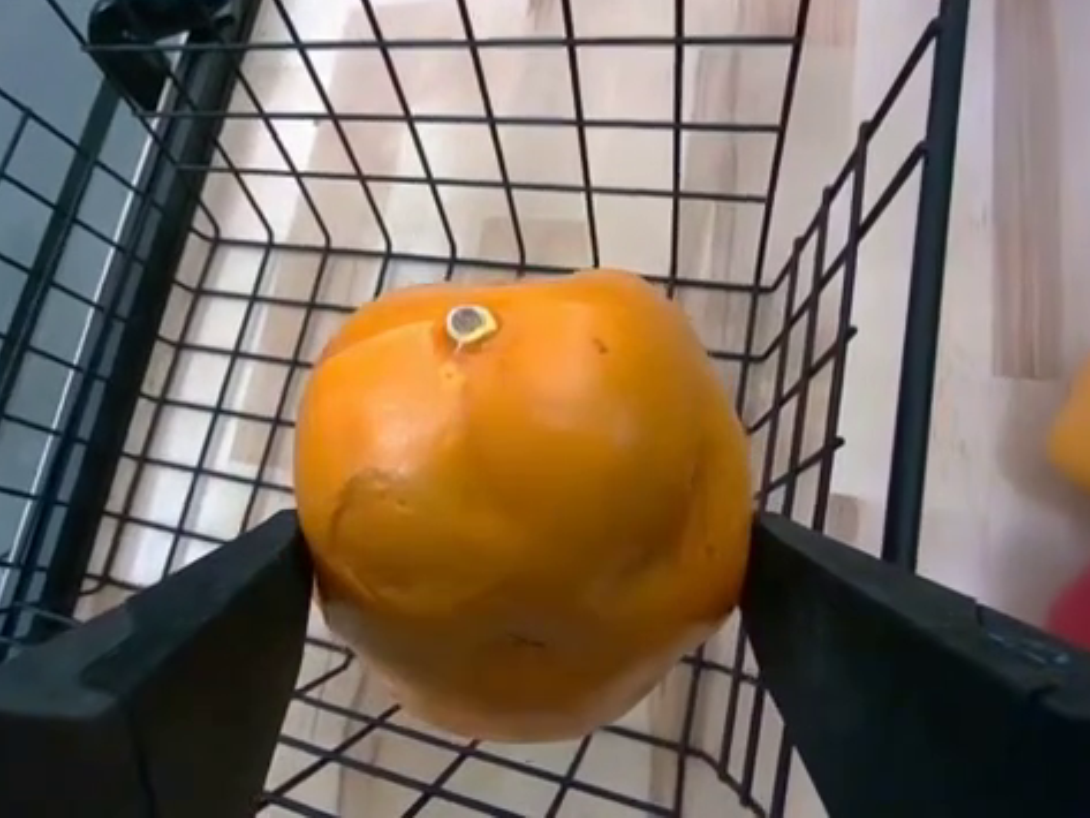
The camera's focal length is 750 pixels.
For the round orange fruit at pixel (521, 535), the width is 5.7 centimetres.
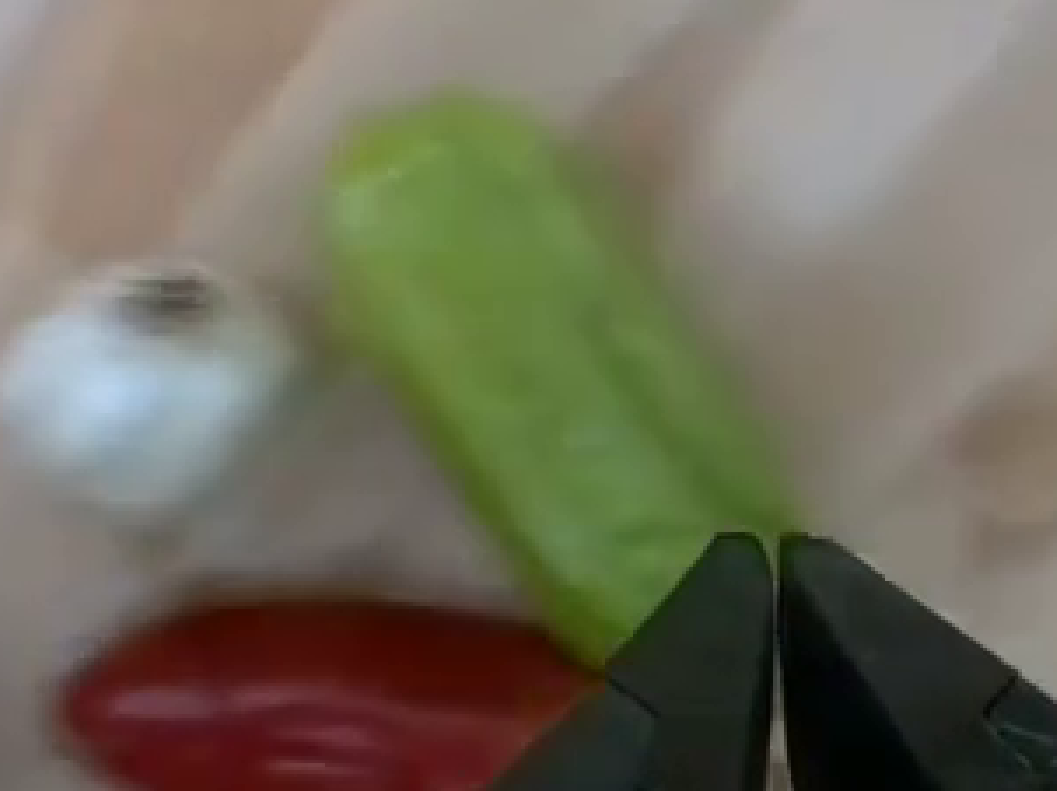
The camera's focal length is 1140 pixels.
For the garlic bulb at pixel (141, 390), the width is 3.7 centimetres.
